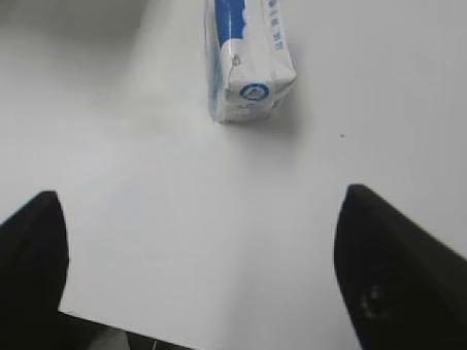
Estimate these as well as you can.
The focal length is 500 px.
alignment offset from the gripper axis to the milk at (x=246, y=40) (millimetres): right by 23 and up by 11
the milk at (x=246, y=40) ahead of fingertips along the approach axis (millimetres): 131
